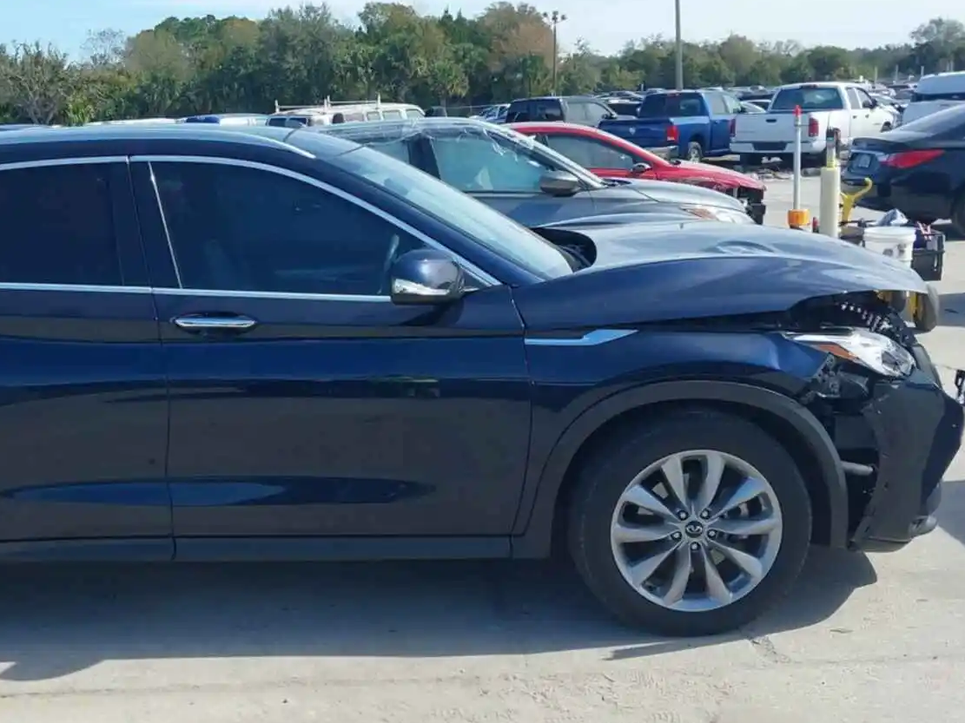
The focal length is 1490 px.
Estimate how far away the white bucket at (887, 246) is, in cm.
1089.1
